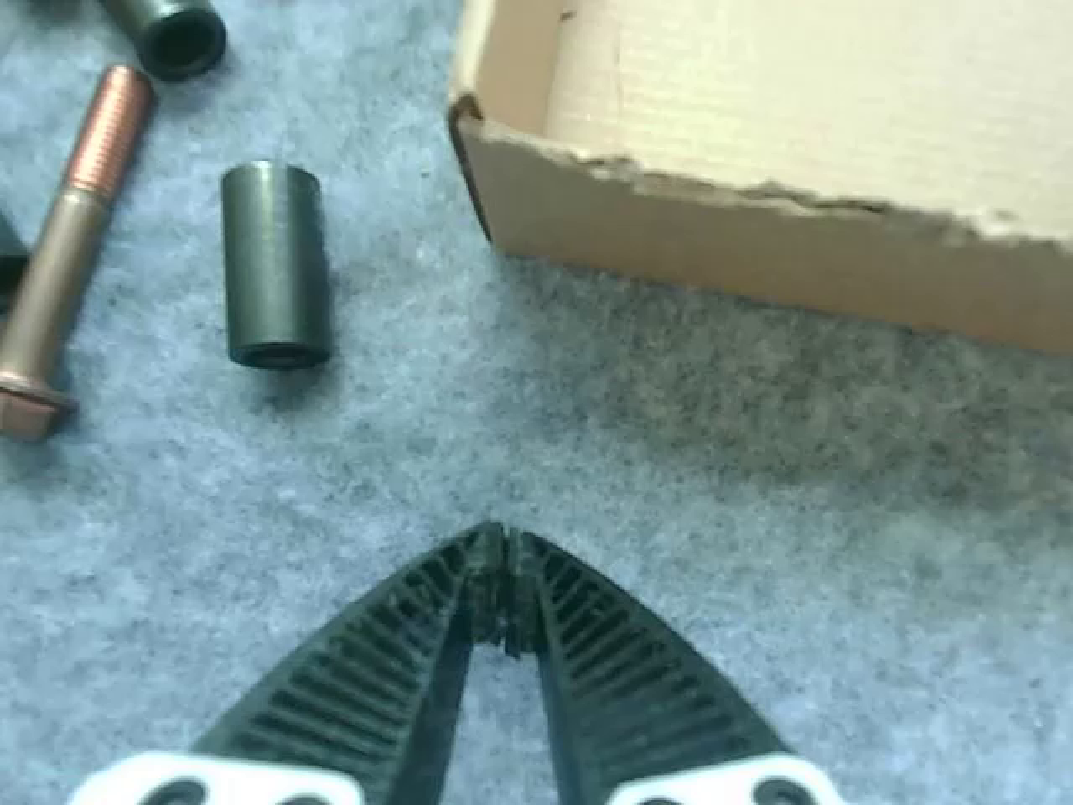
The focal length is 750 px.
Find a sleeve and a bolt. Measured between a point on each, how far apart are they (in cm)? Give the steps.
Sleeve: pixel (277, 259), depth ≈ 13.3 cm
Bolt: pixel (67, 235), depth ≈ 14.1 cm
Offset in the image plane ≈ 4.2 cm
Depth offset = 14.1 - 13.3 = 0.8 cm
Distance = √(offset in the image plane² + depth offset²) = √(4.2² + 0.8²) = 4.3 cm
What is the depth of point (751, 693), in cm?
13.5
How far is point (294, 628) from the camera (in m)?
0.137
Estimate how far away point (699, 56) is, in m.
0.152
